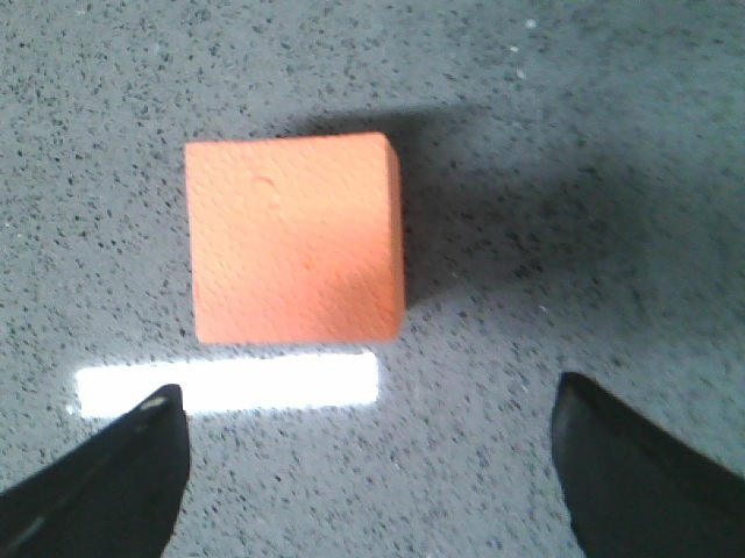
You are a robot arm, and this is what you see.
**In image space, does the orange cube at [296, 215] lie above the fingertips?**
Yes.

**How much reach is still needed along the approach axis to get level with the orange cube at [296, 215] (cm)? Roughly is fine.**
The orange cube at [296, 215] is 6 centimetres ahead.

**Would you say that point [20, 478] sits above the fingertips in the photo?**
No.

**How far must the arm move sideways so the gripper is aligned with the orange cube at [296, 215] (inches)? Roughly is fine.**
Probably 1 inch to the left.

